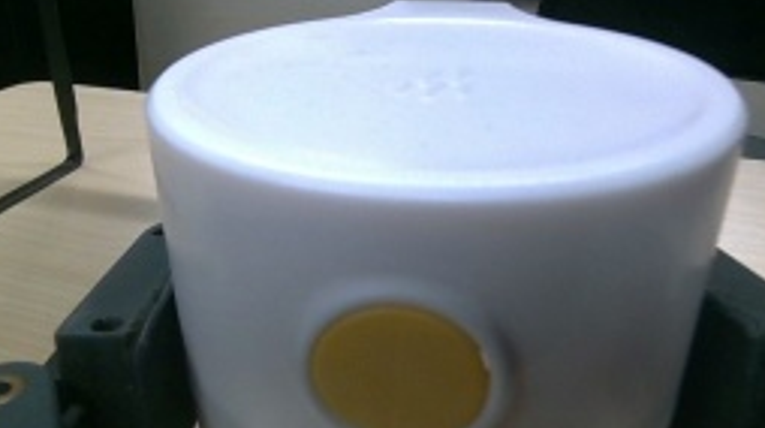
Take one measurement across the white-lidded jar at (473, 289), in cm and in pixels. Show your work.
Physical size ≈ 5.4 cm
Endpoints: (176, 289), (703, 289)
Size in the image = 703 - 176 = 527 px
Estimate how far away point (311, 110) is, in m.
0.064
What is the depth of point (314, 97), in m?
0.066
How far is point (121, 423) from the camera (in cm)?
7.0
